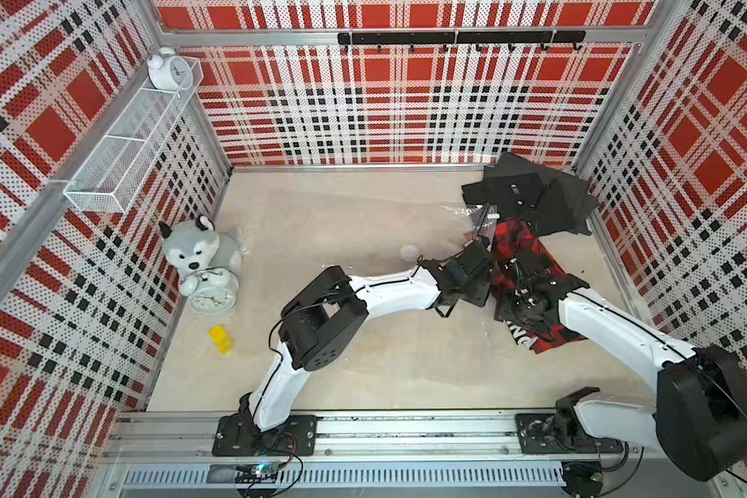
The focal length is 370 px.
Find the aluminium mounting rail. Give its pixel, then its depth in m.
(438, 433), 0.761 m
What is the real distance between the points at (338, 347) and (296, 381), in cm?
12.4
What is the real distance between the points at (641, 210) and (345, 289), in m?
0.859
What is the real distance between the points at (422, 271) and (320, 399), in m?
0.390
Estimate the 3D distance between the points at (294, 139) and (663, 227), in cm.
105.7
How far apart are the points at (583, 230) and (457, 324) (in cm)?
48.4
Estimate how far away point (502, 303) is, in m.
0.796
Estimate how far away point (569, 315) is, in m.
0.587
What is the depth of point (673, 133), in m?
0.879
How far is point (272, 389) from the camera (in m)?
0.583
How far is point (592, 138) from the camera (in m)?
1.157
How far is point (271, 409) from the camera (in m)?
0.599
